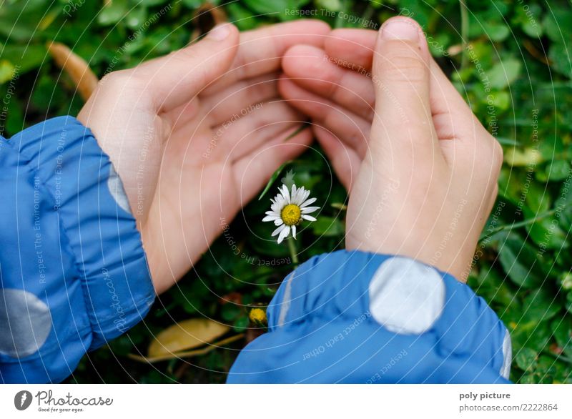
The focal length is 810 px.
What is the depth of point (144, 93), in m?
0.34
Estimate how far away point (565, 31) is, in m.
0.39
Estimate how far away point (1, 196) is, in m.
0.31
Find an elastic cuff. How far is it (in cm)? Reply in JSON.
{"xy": [92, 224], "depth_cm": 31.9}
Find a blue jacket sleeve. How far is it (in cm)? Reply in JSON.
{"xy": [375, 326], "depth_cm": 30.9}
